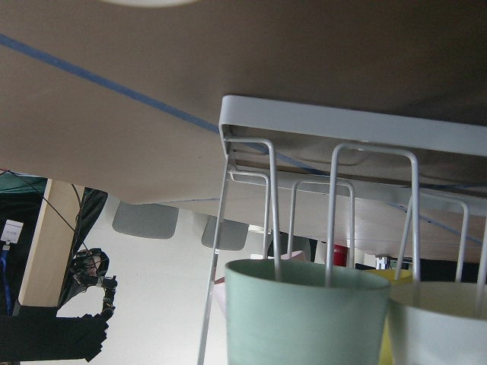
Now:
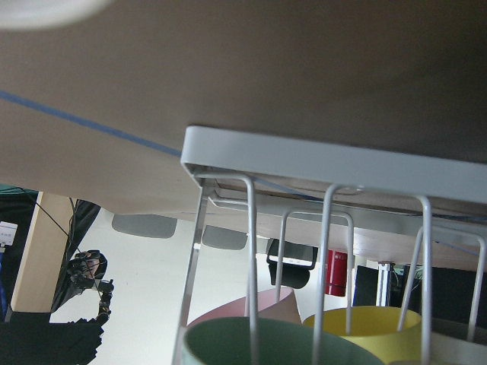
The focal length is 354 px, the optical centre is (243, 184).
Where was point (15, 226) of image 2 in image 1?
[21, 224]
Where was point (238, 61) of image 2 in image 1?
[276, 34]
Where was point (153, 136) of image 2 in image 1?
[191, 107]
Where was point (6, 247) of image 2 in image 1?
[11, 245]
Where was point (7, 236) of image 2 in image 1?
[13, 234]
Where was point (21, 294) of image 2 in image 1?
[29, 288]
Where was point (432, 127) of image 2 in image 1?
[416, 88]
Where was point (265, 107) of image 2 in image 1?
[291, 74]
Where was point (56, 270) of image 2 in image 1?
[63, 264]
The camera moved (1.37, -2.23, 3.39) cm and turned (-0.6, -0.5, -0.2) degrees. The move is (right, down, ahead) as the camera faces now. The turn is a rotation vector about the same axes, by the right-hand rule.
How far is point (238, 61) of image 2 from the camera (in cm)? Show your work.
Same point in image 1: (276, 34)
Lens distortion: small
Corrected for the turn = (276, 34) rotated by (0.6, 0.5, 0.2) degrees = (280, 30)
Shift in x = 280 - 238 = 42 px
Pixels from centre = 280 - 243 = 37 px
Depth = (focal length × move right - pixels from centre × move ahead) / shift = (354 × 1.37 - 37 × 3.39) / 42 = (484.98 - 125.43) / 42 = 359.55 / 42 = 8.6 cm
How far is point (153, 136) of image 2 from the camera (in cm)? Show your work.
Same point in image 1: (191, 107)
Lens distortion: small
Corrected for the turn = (191, 107) rotated by (0.6, 0.5, 0.2) degrees = (194, 103)
Shift in x = 194 - 153 = 41 px
Pixels from centre = 194 - 243 = -49 px
Depth = (focal length × move right - pixels from centre × move ahead) / shift = (354 × 1.37 - (-49) × 3.39) / 41 = (484.98 - (-166.11)) / 41 = 651.09 / 41 = 15.9 cm
